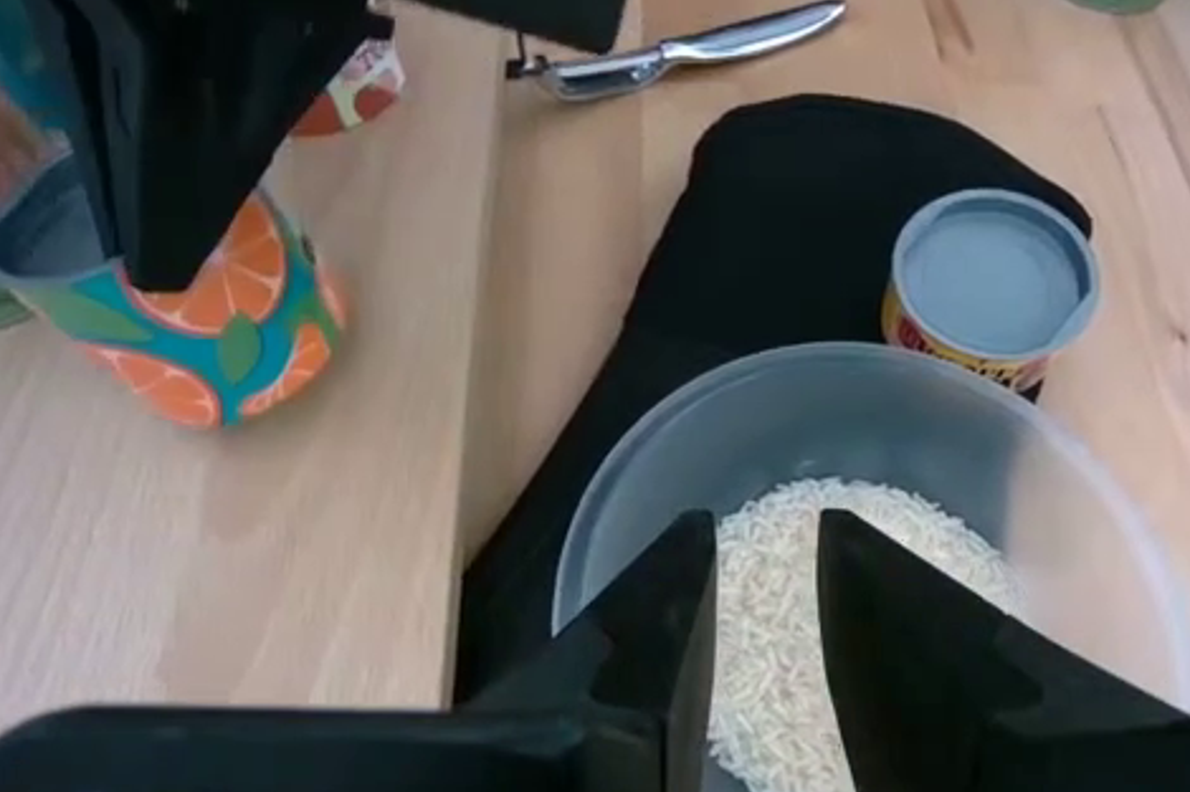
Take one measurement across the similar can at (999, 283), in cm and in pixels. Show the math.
Real size: about 6.5 cm
Opposite edges: (895, 244), (1089, 318)
Size in the image = sqrt((1089 - 895)^2 + (318 - 244)^2) = 208 px
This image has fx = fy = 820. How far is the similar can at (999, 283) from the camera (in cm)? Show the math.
Depth = focal length * real size / size in the image = 820 * 6.5 / 208 = 25.6 cm
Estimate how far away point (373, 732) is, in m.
0.035
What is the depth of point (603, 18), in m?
0.142
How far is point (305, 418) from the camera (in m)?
0.241
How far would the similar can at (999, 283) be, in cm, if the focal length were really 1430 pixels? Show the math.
Depth = focal length * real size / size in the image = 1430 * 6.5 / 208 = 44.7 cm
